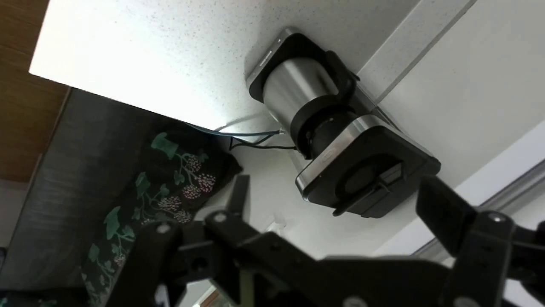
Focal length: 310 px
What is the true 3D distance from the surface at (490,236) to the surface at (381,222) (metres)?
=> roughly 0.643 m
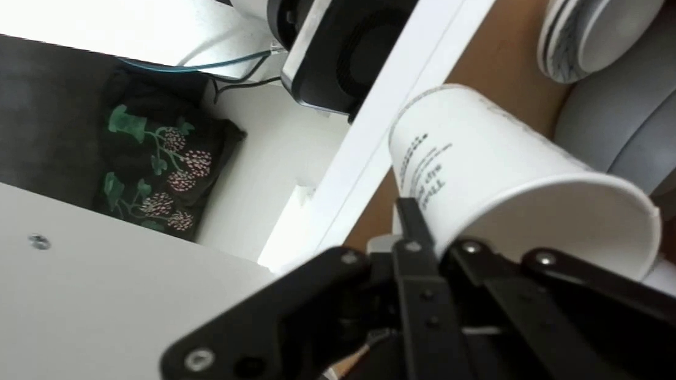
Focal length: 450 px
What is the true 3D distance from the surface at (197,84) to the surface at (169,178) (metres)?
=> roughly 0.287 m
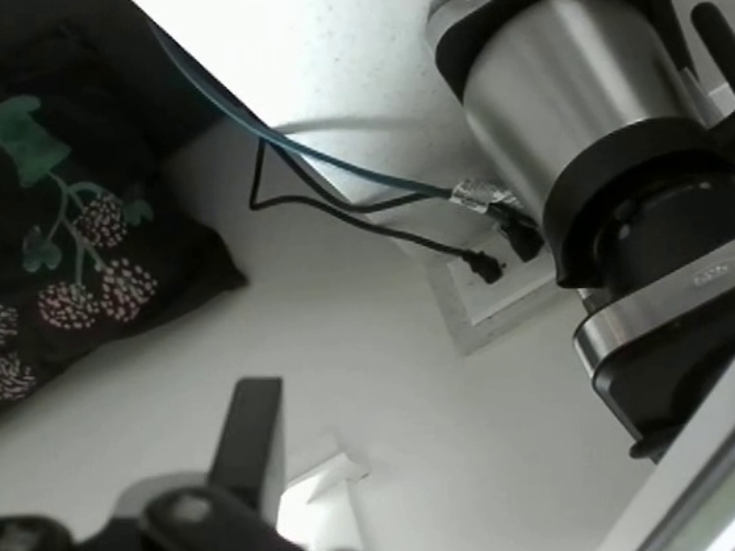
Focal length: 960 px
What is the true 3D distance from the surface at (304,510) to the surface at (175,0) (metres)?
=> roughly 0.497 m
